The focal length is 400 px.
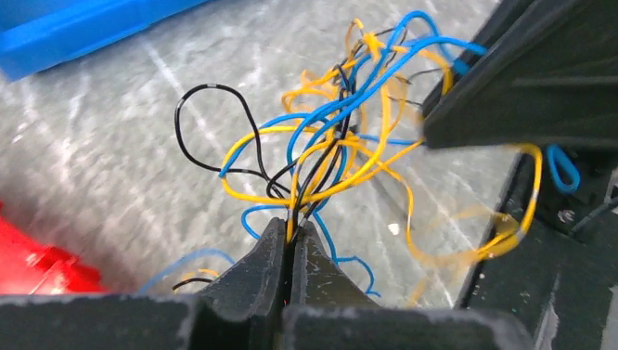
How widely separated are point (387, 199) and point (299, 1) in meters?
0.216

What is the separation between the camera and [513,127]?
134mm

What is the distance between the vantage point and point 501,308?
32.4 centimetres

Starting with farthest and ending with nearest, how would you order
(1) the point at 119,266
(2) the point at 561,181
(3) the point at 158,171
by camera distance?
(2) the point at 561,181
(3) the point at 158,171
(1) the point at 119,266

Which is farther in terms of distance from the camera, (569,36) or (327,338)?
(569,36)

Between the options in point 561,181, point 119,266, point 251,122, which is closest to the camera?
point 119,266

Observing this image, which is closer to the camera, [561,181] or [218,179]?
[218,179]

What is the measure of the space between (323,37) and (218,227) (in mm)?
209

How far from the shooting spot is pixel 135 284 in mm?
286

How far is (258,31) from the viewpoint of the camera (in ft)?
1.244

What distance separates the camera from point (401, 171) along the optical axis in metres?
0.354

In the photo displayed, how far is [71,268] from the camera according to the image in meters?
0.215

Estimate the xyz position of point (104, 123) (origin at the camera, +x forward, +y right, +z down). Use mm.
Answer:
(323, -165, -41)

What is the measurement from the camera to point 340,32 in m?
0.395

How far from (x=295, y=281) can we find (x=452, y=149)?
0.286 feet

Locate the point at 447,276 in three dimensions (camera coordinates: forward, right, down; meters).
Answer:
(0.327, 0.114, 0.084)

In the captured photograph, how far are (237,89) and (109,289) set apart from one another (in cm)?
18.9

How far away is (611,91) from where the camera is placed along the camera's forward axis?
0.121 meters

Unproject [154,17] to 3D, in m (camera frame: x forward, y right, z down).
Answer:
(0.332, -0.128, -0.130)

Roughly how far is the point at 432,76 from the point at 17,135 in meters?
0.365

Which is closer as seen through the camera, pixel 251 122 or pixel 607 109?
pixel 607 109

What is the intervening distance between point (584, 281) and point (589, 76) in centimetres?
30.2

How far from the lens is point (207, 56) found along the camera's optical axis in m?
0.361
